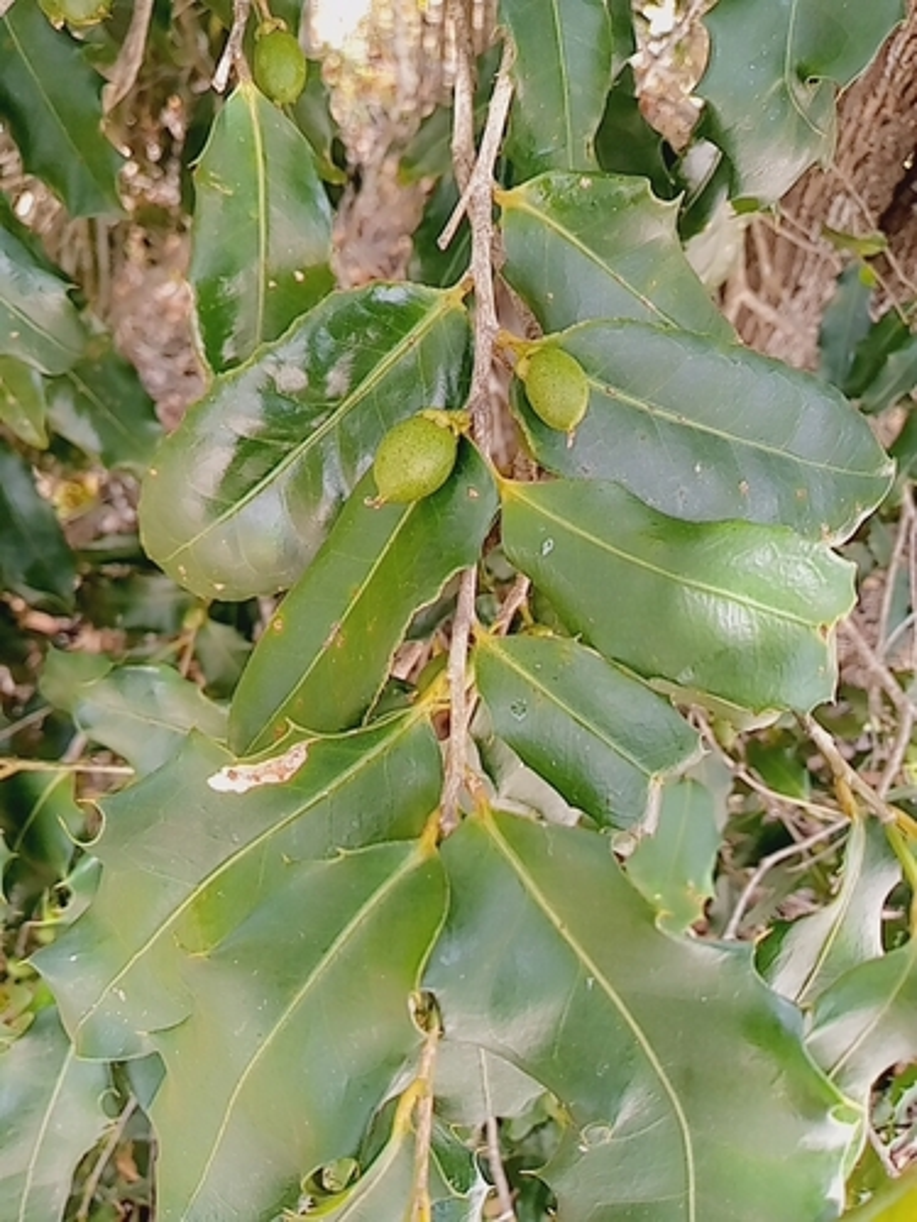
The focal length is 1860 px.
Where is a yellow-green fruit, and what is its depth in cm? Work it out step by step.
Position in the image: (414, 460)
Opposite edges: (380, 497), (443, 428)
Size in the image = √((443 - 380)² + (497 - 428)²) = 93 px
Real size ≈ 1.3 cm
Distance = focal length × real size / size in the image = 1860 × 1.3 / 93 = 26.0 cm
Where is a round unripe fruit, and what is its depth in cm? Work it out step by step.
Position in the image: (556, 387)
Opposite edges: (539, 348), (573, 428)
Size in the image = √((573 - 539)² + (428 - 348)²) = 87 px
Real size ≈ 1.2 cm
Distance = focal length × real size / size in the image = 1860 × 1.2 / 87 = 25.7 cm
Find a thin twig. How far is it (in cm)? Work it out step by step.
Position in the image: (485, 345)
Opposite edges: (448, 829), (463, 1)
Size in the image = √((463 - 448)² + (829 - 1)²) = 828 px
Real size ≈ 12.3 cm
Distance = focal length × real size / size in the image = 1860 × 12.3 / 828 = 27.6 cm
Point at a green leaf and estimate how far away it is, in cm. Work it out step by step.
Position in the image: (221, 868)
Opposite edges: (55, 991), (421, 722)
Size in the image = √((421 - 55)² + (991 - 722)²) = 454 px
Real size ≈ 6.4 cm
Distance = focal length × real size / size in the image = 1860 × 6.4 / 454 = 26.2 cm
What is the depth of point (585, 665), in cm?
25.3
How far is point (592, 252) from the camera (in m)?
0.282
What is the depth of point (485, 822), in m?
0.252
